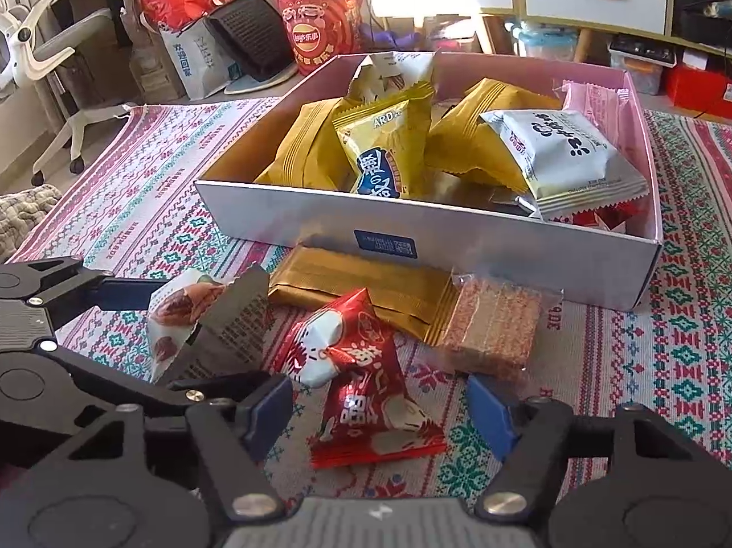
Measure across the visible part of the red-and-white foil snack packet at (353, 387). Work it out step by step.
Physical span ≈ 6.4 cm
Edge pixels: (322, 307), (382, 461)
Span in the image = √((382 − 322)² + (461 − 307)²) = 165 px
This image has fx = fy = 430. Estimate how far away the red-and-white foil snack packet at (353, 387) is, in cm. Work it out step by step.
Depth = focal length × physical span ÷ span in the image = 430 × 6.4 ÷ 165 = 16.7 cm
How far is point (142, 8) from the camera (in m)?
1.136
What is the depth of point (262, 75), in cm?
125.4
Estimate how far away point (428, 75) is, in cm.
27.3
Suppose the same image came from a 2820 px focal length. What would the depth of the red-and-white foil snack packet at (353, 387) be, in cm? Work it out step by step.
Depth = focal length × physical span ÷ span in the image = 2820 × 6.4 ÷ 165 = 109.4 cm
